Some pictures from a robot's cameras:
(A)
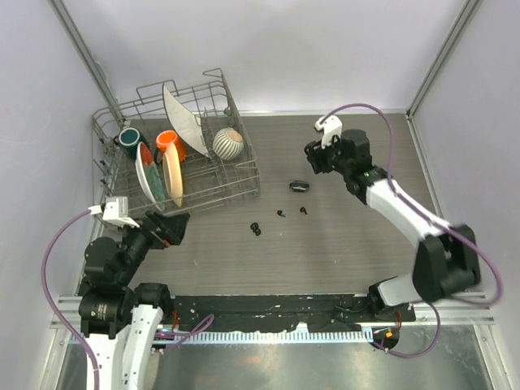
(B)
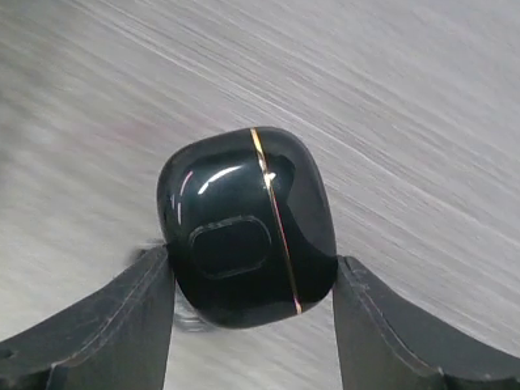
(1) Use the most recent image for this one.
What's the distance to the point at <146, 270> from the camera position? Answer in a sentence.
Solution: The depth is 12.4 centimetres.
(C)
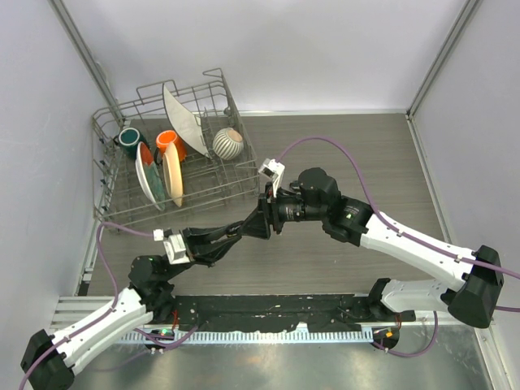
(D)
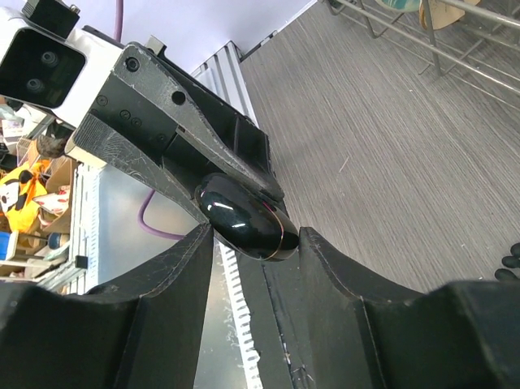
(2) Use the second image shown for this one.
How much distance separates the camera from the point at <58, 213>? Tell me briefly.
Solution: 32.9 centimetres or so.
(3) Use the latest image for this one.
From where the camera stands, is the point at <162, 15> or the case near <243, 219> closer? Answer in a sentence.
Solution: I'd say the case near <243, 219>.
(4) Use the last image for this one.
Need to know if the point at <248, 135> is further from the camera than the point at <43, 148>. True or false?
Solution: false
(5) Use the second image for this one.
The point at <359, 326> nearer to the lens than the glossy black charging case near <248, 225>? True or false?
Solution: true
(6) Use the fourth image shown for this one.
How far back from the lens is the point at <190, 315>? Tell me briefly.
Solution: Estimated at 9.9 centimetres.
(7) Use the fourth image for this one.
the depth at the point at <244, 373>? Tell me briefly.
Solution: Estimated at 41.3 centimetres.
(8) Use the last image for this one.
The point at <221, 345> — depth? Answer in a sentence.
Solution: That's 44.7 centimetres.
